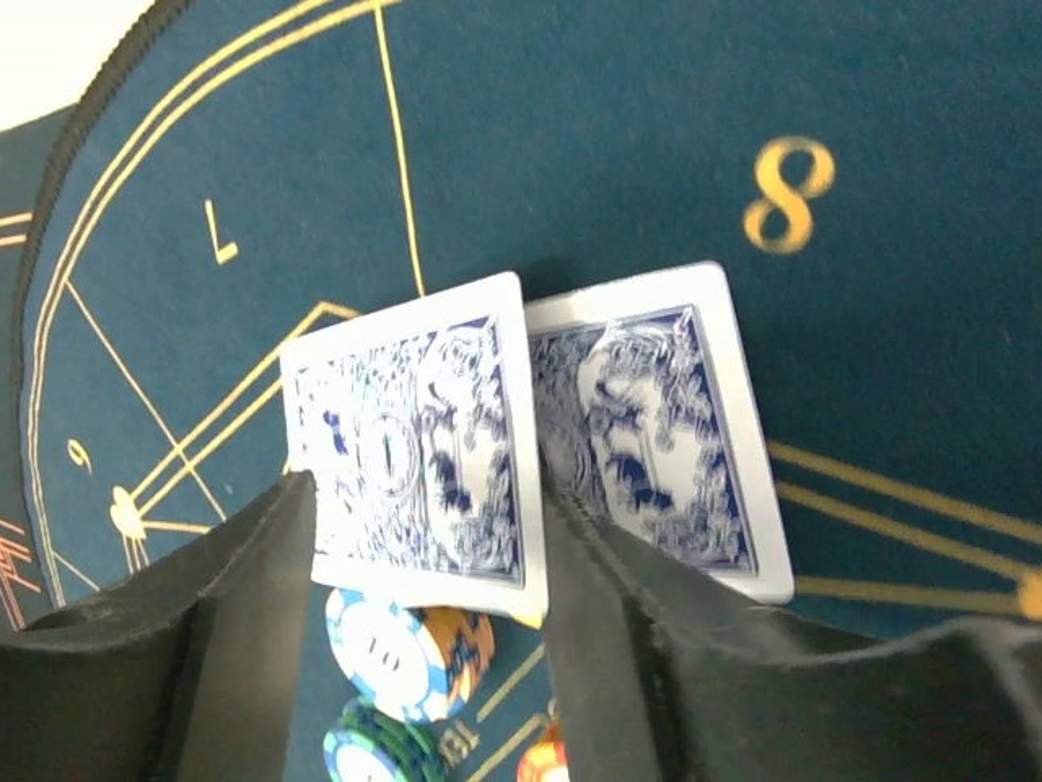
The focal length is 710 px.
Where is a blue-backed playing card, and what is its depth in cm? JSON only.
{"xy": [402, 382], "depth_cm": 15.6}
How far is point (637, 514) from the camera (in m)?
0.132
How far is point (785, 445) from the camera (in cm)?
12.1
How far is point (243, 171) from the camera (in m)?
0.179
